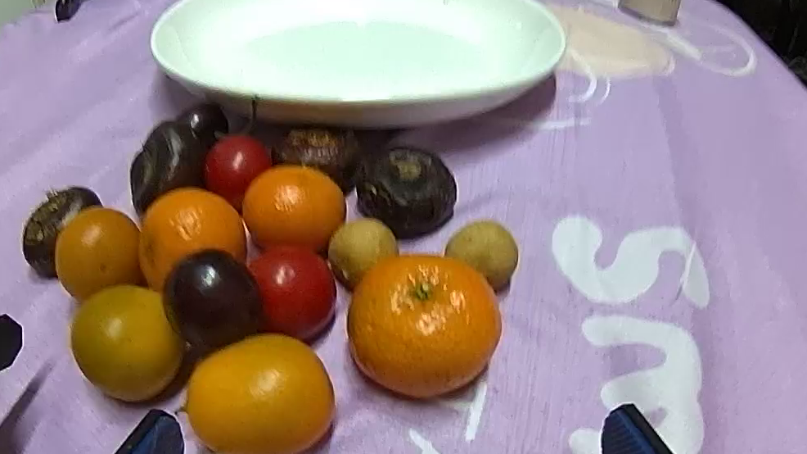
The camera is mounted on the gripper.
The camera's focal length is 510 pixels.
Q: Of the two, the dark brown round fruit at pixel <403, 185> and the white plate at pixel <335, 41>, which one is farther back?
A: Comparing how far the dark brown round fruit at pixel <403, 185> and the white plate at pixel <335, 41> are from the camera, the farther is the white plate.
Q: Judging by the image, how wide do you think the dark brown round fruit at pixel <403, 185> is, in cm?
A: The width of the dark brown round fruit at pixel <403, 185> is 3.9 centimetres.
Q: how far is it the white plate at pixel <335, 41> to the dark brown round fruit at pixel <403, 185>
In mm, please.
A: The real-world distance between the white plate at pixel <335, 41> and the dark brown round fruit at pixel <403, 185> is approximately 174 millimetres.
